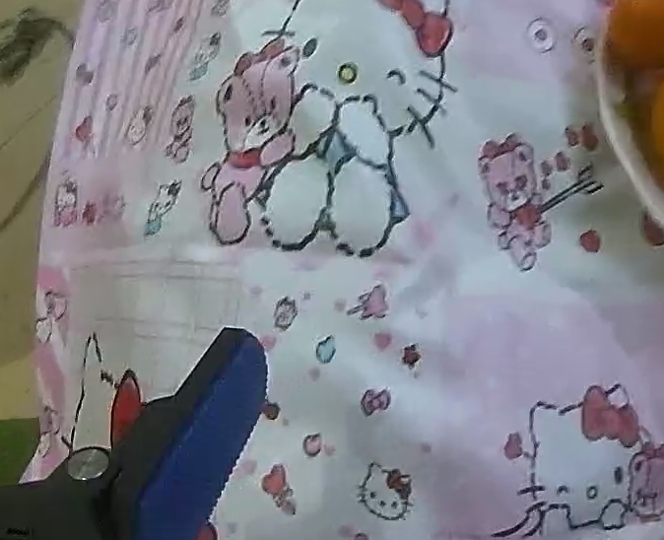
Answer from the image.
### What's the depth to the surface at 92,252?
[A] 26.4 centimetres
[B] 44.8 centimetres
[A]

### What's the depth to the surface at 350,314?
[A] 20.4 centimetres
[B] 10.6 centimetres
[A]

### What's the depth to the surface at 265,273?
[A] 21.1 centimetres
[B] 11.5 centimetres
[A]

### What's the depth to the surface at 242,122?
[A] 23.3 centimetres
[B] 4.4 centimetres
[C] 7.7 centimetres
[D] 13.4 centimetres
[A]

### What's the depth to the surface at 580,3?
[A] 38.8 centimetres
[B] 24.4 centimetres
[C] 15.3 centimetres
[B]

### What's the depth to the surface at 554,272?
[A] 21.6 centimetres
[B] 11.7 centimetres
[A]

